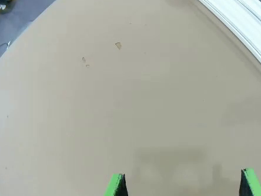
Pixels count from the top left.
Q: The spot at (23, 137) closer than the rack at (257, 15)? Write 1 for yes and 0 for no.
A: 0
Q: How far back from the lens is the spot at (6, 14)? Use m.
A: 1.974 meters.
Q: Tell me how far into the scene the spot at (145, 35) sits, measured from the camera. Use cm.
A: 28.8 centimeters.
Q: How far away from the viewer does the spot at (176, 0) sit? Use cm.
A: 28.3 centimeters.
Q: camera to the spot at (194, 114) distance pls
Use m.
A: 0.244 meters.
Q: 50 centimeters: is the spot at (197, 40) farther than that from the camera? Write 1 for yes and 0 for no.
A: 0
